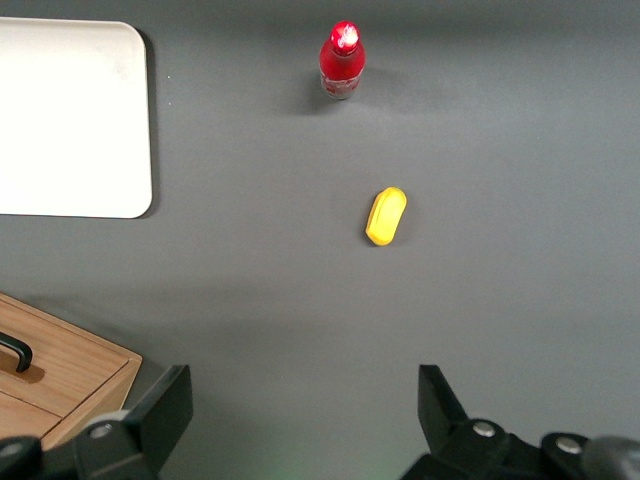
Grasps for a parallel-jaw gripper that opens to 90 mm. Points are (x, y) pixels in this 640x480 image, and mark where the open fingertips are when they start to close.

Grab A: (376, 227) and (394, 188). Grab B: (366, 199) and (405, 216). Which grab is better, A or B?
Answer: B

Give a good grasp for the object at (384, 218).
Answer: [[364, 207], [401, 222]]

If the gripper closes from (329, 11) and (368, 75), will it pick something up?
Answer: Yes

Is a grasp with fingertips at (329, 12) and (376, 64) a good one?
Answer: Yes

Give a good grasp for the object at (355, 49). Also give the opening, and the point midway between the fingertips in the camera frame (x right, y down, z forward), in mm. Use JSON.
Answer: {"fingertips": [[317, 74], [375, 31]], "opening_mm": 72, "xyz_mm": [22, -192, 392]}

